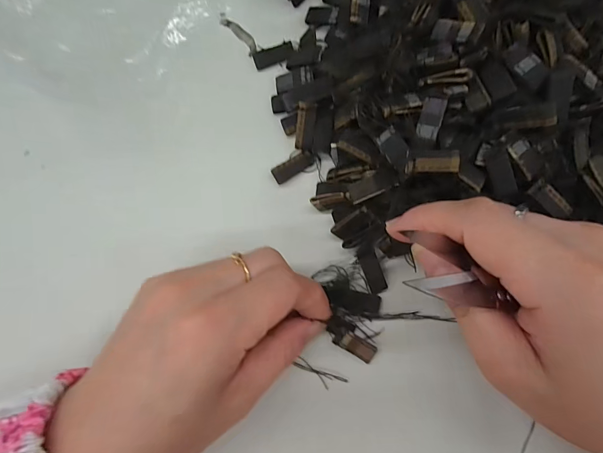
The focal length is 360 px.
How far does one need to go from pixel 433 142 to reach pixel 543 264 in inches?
3.03

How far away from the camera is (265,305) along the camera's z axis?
140 mm

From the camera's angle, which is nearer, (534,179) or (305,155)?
(534,179)

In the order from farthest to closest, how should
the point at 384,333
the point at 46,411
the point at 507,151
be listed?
the point at 384,333 → the point at 507,151 → the point at 46,411

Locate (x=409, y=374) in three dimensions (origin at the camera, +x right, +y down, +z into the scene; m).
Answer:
(0.055, 0.075, 0.178)

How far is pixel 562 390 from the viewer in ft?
0.356

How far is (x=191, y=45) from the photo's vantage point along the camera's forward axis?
8.50 inches

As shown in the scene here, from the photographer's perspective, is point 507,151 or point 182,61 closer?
point 507,151

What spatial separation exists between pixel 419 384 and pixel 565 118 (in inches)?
5.49

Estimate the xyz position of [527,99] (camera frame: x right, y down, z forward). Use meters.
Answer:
(0.099, -0.055, 0.154)

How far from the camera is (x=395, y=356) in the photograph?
17.9 cm

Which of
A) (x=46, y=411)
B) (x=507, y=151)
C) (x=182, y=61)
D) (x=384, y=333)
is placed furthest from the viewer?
(x=182, y=61)

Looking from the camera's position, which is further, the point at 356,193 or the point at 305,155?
the point at 305,155

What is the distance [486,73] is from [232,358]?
0.163 meters

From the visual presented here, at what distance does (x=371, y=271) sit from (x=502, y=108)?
0.316 feet

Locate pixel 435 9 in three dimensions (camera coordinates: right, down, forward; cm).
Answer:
(6.4, -10.4, 17.1)

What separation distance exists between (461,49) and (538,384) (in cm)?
14.5

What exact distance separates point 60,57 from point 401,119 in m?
0.211

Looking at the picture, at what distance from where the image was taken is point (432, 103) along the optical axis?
160 millimetres

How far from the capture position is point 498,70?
0.158m

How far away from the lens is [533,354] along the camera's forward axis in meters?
0.114

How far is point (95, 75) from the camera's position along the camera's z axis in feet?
0.723

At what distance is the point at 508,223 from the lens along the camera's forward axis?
0.370 ft
